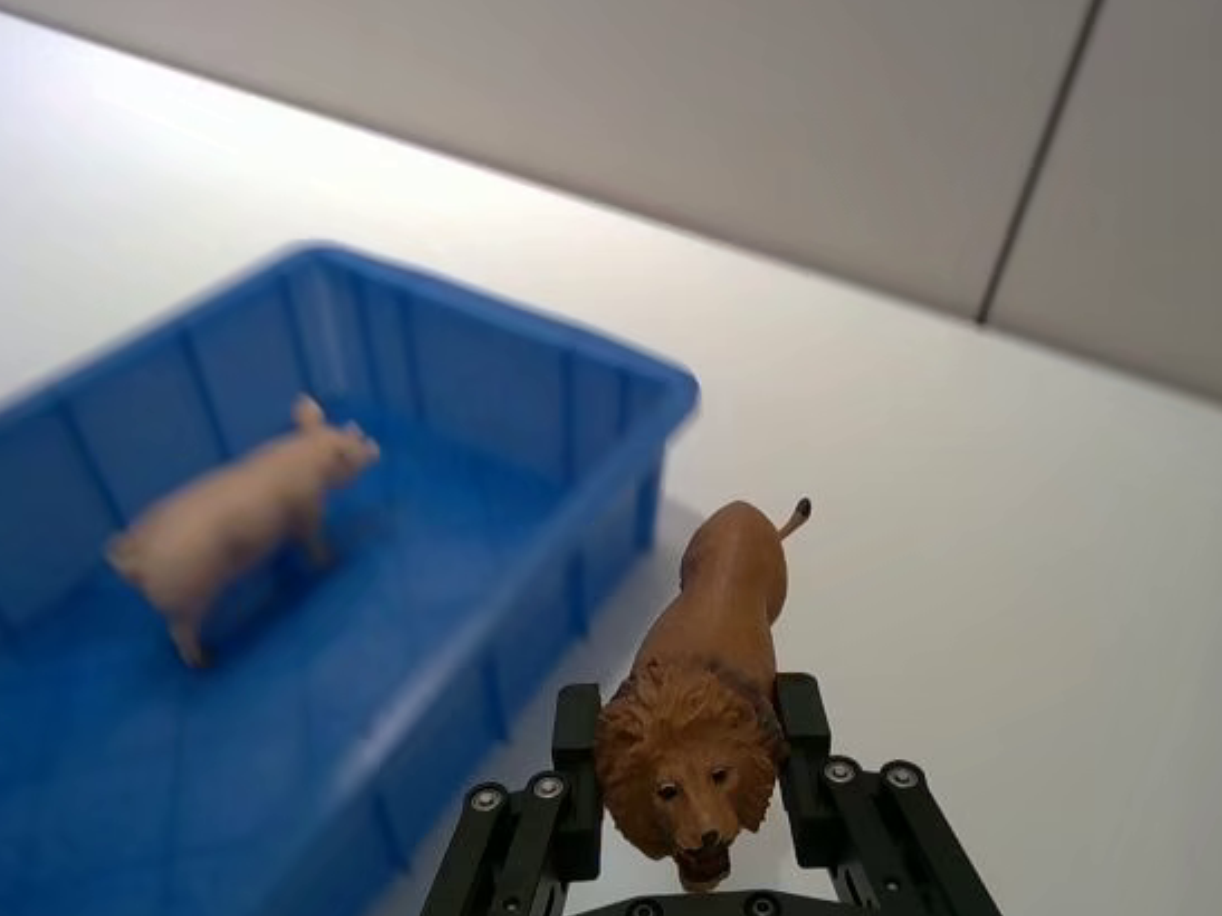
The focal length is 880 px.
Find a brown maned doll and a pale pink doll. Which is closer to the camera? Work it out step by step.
Brown maned doll: at (704, 678), depth ≈ 15.8 cm
Pale pink doll: at (237, 526), depth ≈ 27.1 cm
Comparison: 15.8 < 27.1
Answer: brown maned doll
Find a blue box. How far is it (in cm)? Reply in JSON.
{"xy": [557, 380], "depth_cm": 32.5}
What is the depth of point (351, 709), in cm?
27.7
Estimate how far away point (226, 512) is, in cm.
27.1
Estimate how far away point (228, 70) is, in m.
0.637
